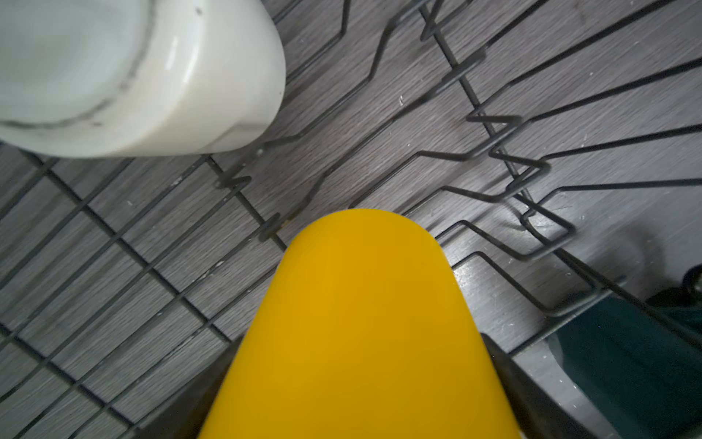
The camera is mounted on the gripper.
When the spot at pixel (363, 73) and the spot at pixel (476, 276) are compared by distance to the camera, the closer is the spot at pixel (363, 73).
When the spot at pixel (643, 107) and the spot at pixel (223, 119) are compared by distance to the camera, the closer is the spot at pixel (223, 119).
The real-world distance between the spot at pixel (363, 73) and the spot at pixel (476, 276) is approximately 16.1 cm.
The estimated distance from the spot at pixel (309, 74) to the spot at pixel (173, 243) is 14.1 cm.
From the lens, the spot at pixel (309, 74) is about 15.4 cm away.
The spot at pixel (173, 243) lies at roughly 16.8 cm from the camera.
